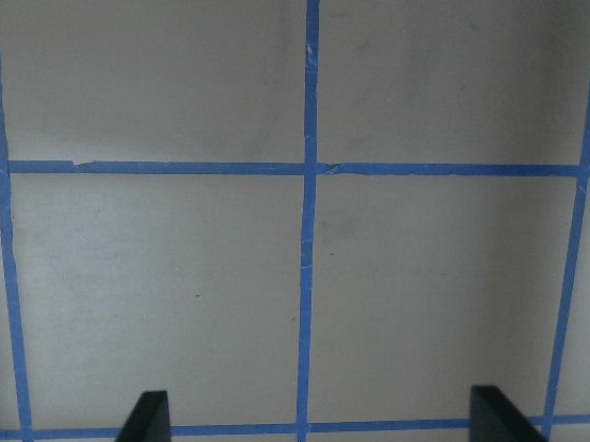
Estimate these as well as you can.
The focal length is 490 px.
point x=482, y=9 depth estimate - 411 mm
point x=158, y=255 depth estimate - 427 mm
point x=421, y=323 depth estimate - 463 mm
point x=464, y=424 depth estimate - 489 mm
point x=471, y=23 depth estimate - 412 mm
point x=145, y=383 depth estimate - 450 mm
